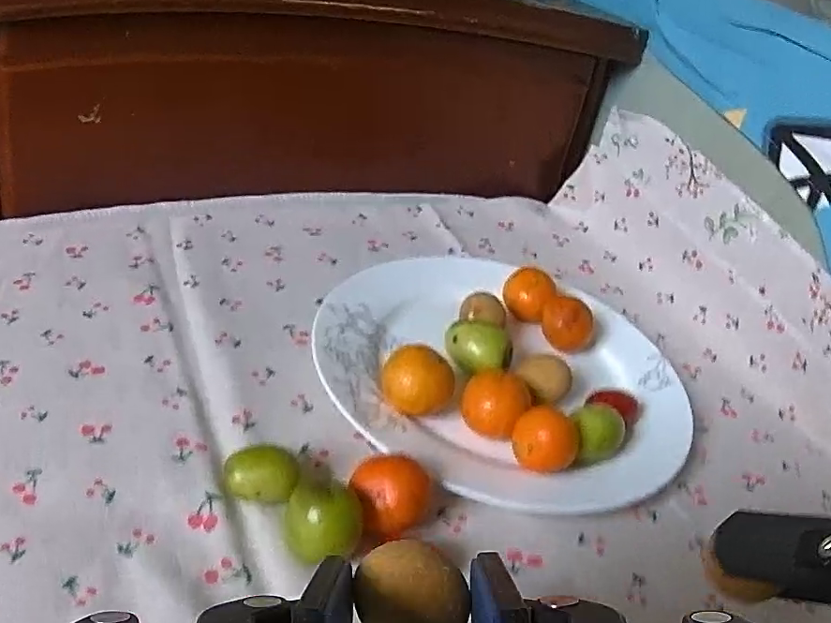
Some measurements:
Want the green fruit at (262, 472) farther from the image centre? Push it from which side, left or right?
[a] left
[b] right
b

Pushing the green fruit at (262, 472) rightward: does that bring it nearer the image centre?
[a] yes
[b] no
a

